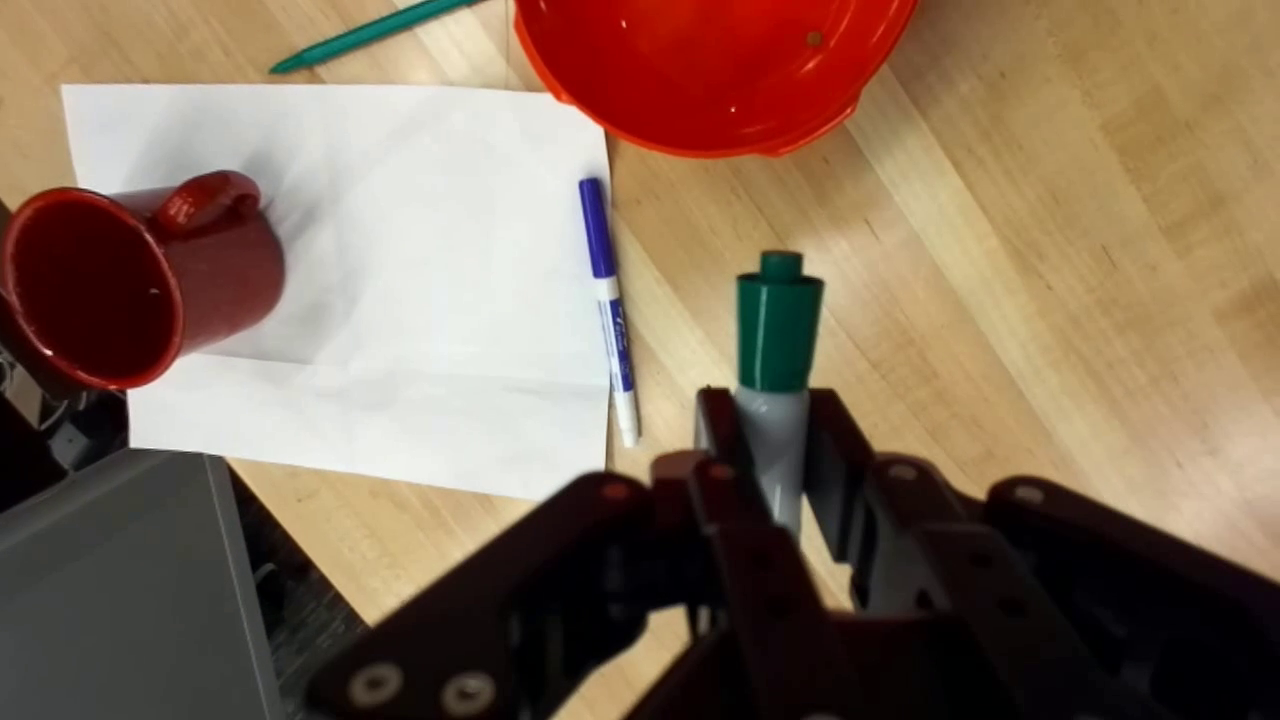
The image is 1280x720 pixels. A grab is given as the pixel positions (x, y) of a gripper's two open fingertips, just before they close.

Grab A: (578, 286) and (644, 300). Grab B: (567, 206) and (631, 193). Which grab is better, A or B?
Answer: A

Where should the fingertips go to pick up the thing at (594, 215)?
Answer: [[584, 320], [647, 315]]

